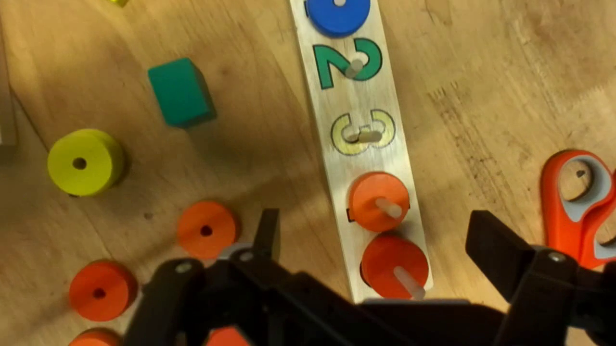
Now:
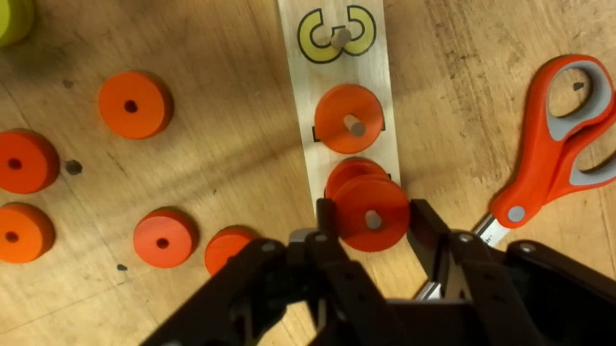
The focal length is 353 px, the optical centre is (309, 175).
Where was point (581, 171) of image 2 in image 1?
[601, 244]
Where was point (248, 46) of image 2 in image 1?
[302, 169]
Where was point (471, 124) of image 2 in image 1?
[498, 214]
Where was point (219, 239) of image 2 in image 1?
hidden
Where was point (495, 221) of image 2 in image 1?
hidden
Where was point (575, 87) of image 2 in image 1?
[578, 174]
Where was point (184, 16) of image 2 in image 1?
[249, 151]
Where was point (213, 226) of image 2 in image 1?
hidden
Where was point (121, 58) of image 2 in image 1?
[196, 190]
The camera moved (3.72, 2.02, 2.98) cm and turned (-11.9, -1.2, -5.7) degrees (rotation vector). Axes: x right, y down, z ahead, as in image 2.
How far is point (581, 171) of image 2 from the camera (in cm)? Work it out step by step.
In image 1: (601, 244)
Lens distortion: small
With the camera's turn undone = (601, 244) rotated by (11.9, 1.2, 5.7) degrees = (601, 199)
Parallax in y = 199 − 171 = 28 px
Pixels from centre = 199 − 175 = 24 px
Depth = (focal length × move down − pixels from centre × move ahead) / parallax = (353 × 2.02 − 24 × 2.98) / 28 = (713.06 − 71.52) / 28 = 641.54 / 28 = 22.9 cm
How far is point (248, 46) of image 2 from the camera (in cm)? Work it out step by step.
In image 1: (302, 169)
Lens distortion: small
With the camera's turn undone = (302, 169) rotated by (11.9, 1.2, 5.7) degrees = (314, 94)
Parallax in x = 314 − 248 = 66 px
Pixels from centre = 314 − 309 = 5 px
Depth = (focal length × move right − pixels from centre × move ahead) / parallax = (353 × 3.72 − 5 × 2.98) / 66 = (1313.16 − 14.9) / 66 = 1298.26 / 66 = 19.7 cm
